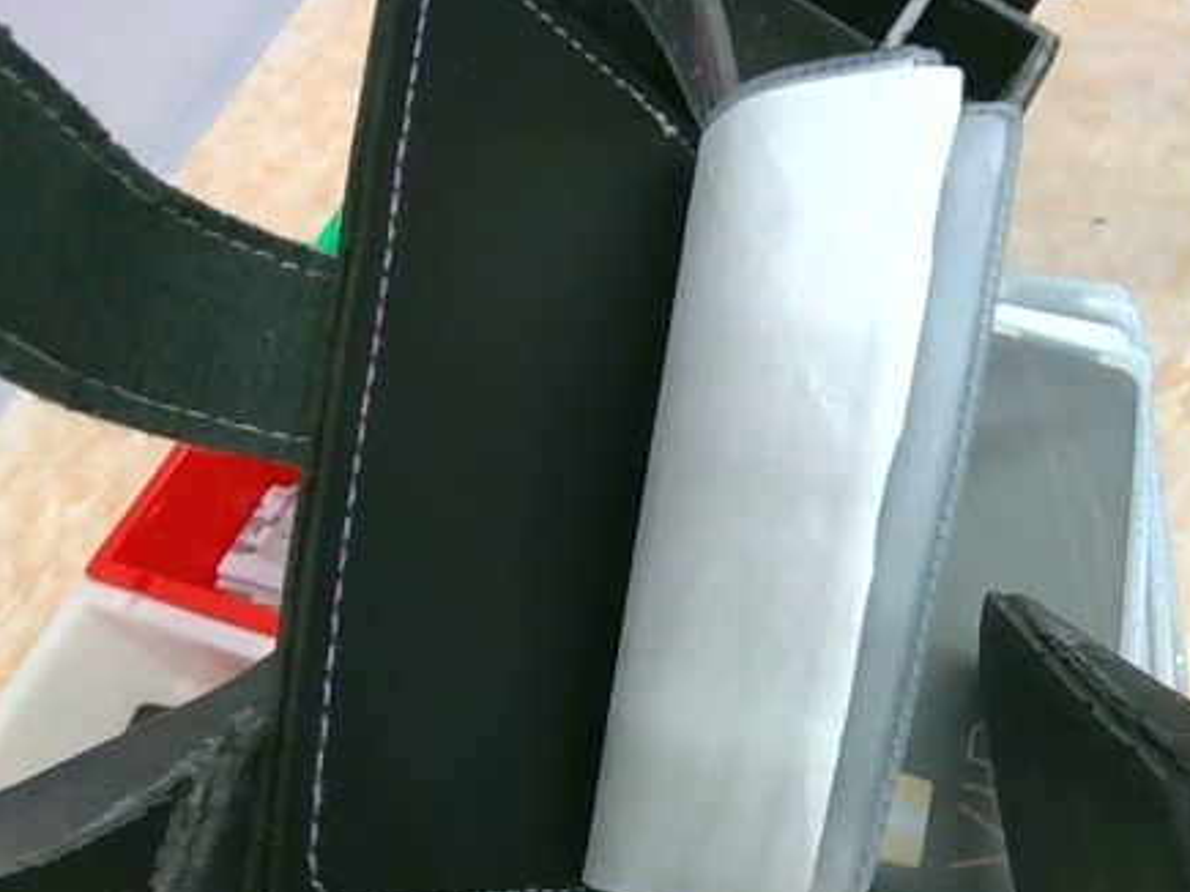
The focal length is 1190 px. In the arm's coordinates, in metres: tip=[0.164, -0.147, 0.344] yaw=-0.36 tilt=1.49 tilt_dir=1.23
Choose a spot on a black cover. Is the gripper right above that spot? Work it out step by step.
Black cover: pixel (523, 160)
Spot straight below the gripper: (692, 627)
Error right in the image ≈ -0.001 m
Error up in the image ≈ 0.023 m
Image right, in the arm's axes = (cos(yaw), sin(yaw)) = (cos(-0.36), sin(-0.36)) = (0.936, -0.352)
Image up, in the arm's axes = (-sin(yaw), cos(yaw)) = (0.352, 0.936)
Move = error right × image right + error up × image up = -0.001 × (0.936, -0.352) + 0.023 × (0.352, 0.936) = (0.007, 0.022) m
Target = tip + move = (0.164, -0.147) + (0.007, 0.022) = (0.171, -0.125) m
Length of the move = √(0.007² + 0.022²) = 0.023 m
Lined up (within 0.02 m)? 0.023 ≥ 0.02, so no
